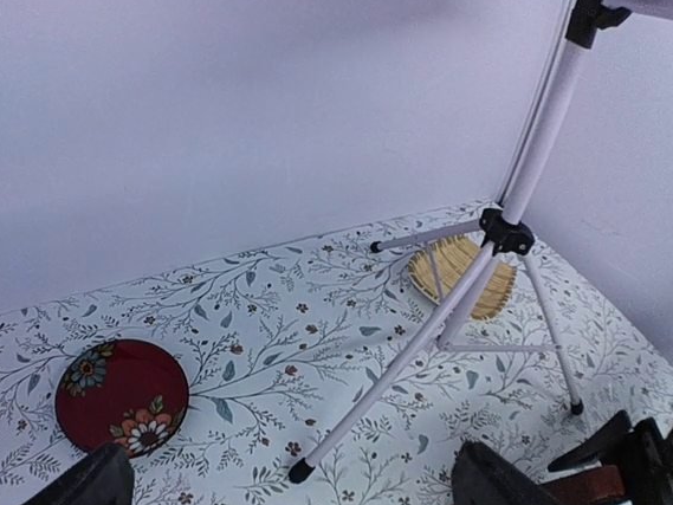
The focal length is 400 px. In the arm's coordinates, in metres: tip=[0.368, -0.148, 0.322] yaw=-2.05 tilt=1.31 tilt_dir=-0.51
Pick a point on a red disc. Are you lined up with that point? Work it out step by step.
Red disc: at (122, 393)
Where the gripper would land, going straight down: below the image
Gap right in the image: about -0.164 m
Gap up in the image: about 0.188 m
Image right, in the arm's axes = (cos(yaw), sin(yaw)) = (cos(-2.05), sin(-2.05)) = (-0.461, -0.887)
Image up, in the arm's axes = (-sin(yaw), cos(yaw)) = (0.887, -0.461)
Move = gap right * image right + gap up * image up = -0.164 * (-0.461, -0.887) + 0.188 * (0.887, -0.461) = (0.242, 0.059) m
New position = tip + move = (0.368, -0.148) + (0.242, 0.059) = (0.610, -0.089) m
Distance to move = sqrt(0.242^2 + 0.059^2) = 0.249 m
Lined up (within 0.02 m)? 0.249 >= 0.02, so no
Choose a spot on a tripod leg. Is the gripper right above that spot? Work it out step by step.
Tripod leg: at (301, 471)
Where the gripper would land, going straight down: below the image
Gap right in the image: about 0.042 m
Gap up in the image: about 0.110 m
Image right, in the arm's axes = (cos(yaw), sin(yaw)) = (cos(-2.05), sin(-2.05)) = (-0.461, -0.887)
Image up, in the arm's axes = (-sin(yaw), cos(yaw)) = (0.887, -0.461)
Move = gap right * image right + gap up * image up = 0.042 * (-0.461, -0.887) + 0.110 * (0.887, -0.461) = (0.078, -0.088) m
New position = tip + move = (0.368, -0.148) + (0.078, -0.088) = (0.446, -0.236) m
Distance to move = sqrt(0.078^2 + (-0.088)^2) = 0.118 m
Lined up (within 0.02 m)? 0.118 >= 0.02, so no
